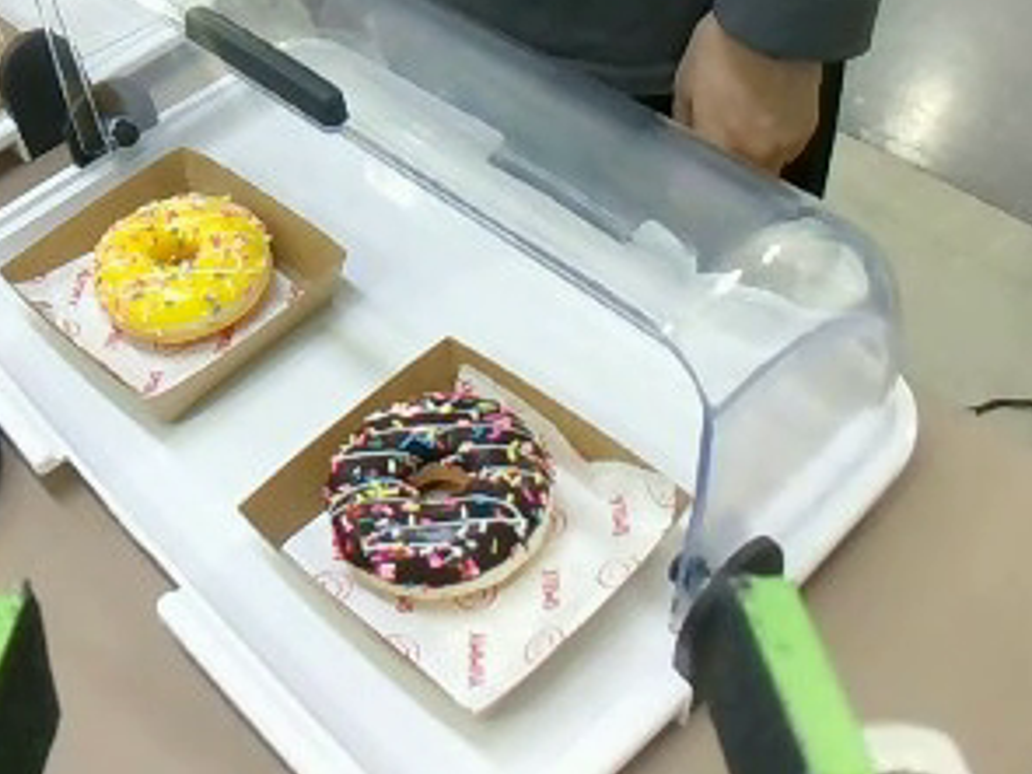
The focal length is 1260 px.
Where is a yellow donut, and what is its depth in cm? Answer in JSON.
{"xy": [180, 264], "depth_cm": 64.0}
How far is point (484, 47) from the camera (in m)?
0.490
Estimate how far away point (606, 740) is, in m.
0.424
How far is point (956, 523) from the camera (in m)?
0.484
